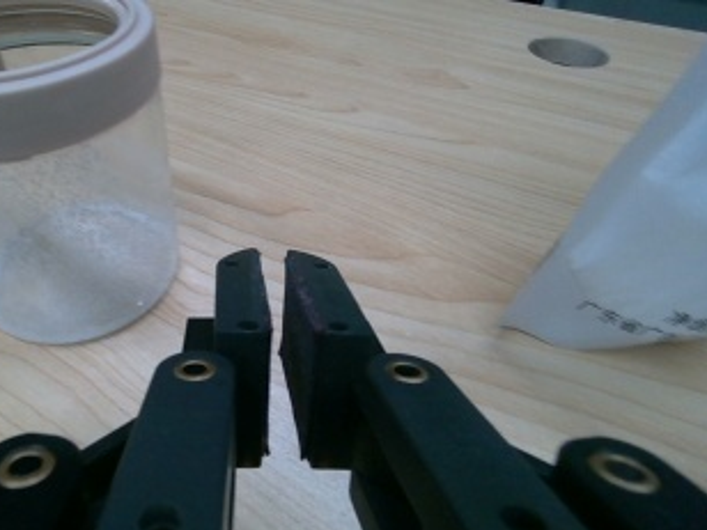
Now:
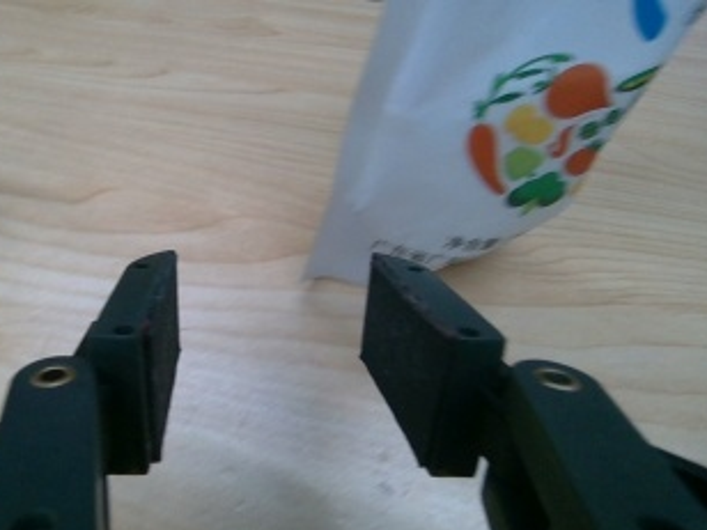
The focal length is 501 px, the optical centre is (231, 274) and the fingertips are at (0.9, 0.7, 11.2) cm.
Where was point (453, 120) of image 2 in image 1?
out of view
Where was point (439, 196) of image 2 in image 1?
[677, 268]
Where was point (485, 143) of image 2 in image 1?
out of view
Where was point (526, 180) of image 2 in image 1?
out of view
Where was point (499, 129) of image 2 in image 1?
out of view
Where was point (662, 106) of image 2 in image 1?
out of view
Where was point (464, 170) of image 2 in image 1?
[706, 250]
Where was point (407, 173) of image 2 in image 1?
[646, 240]
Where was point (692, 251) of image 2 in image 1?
out of view
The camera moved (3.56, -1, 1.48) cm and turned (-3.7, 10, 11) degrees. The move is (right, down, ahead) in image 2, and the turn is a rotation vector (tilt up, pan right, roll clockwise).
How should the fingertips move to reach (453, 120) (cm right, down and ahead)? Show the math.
Same point in image 1: out of view, so can't triangulate
Estimated depth ≈ 12.2 cm
Right of the camera = (x - centre x) * depth / focal length = (453 - 231) * 12.2 / 501 = 5.4 cm
Down from the camera = (y - centre y) * depth / focal length = (120 - 274) * 12.2 / 501 = -3.8 cm
Offset = (right, down, depth) - fingertips = (5.4, -3.8, 12.2) - (0.9, 0.7, 11.2) = (4.5, -4.5, 1.0) cm
Between the fingers? no
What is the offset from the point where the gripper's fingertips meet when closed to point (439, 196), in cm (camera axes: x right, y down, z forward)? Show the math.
Same point in image 1: (677, 268)
Lens distortion: small
With the camera's turn undone = (677, 268) rotated by (3.7, -10, -11) degrees = (532, 171)
Disparity in x = 532 - 439 = 93 px
Pixels from centre = 532 - 231 = 301 px
Depth = (focal length * move right - pixels from centre * move ahead) / disparity = (501 * 3.56 - 301 * 1.48) / 93 = (1783.56 - 445.48) / 93 = 1338.08 / 93 = 14.4 cm
Right of the camera = (x - centre x) * depth / focal length = (439 - 231) * 14.4 / 501 = 6.0 cm
Down from the camera = (y - centre y) * depth / focal length = (196 - 274) * 14.4 / 501 = -2.2 cm
Offset = (right, down, depth) - fingertips = (6.0, -2.2, 14.4) - (0.9, 0.7, 11.2) = (5.1, -2.9, 3.2) cm
Between the fingers? no
